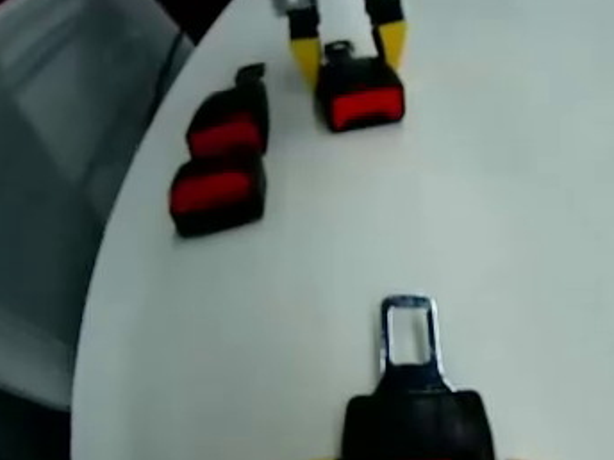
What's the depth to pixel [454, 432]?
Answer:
101 millimeters
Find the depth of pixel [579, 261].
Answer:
153 millimeters
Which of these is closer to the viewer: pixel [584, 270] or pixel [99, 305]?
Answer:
pixel [584, 270]
